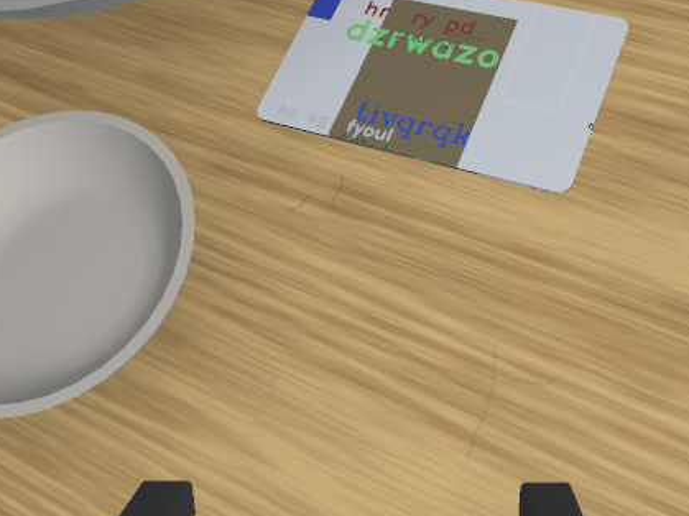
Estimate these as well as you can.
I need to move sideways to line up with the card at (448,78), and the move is 2.0 cm to the right.
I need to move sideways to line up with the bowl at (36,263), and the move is 8.4 cm to the left.
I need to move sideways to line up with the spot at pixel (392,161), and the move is 0.6 cm to the right.
